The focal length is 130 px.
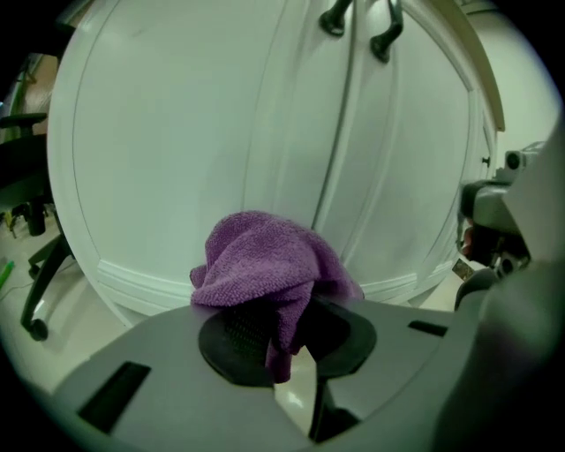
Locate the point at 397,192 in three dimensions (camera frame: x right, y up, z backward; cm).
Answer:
(10.7, 2.9, -10.1)

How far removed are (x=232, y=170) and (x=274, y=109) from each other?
0.148ft

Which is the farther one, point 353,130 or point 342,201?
point 342,201

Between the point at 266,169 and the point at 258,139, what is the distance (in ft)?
0.07

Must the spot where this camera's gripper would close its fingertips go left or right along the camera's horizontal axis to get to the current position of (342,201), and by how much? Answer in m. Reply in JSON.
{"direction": "right", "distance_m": 0.039}

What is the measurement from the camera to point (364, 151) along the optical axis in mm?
80

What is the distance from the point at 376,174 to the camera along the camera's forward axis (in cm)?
9.0

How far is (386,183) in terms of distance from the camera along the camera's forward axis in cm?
9.5

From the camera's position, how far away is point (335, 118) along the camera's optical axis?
68 mm

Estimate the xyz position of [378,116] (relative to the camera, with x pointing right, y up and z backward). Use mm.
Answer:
(67, 76, -67)

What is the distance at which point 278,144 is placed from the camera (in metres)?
0.07

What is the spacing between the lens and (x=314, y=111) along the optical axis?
2.60 inches

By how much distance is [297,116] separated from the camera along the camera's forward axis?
67mm

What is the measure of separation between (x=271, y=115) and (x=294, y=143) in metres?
0.02

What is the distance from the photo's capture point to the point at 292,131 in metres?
0.07

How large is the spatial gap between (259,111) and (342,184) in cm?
7.3

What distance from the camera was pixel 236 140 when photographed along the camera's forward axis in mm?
71

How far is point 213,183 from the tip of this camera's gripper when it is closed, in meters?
0.10

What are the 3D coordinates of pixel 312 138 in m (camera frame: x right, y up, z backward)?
(0.019, 0.054, -0.074)

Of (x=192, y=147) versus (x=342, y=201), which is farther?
(x=342, y=201)

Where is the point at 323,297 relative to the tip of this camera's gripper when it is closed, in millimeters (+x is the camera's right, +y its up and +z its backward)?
(15, 11, 41)
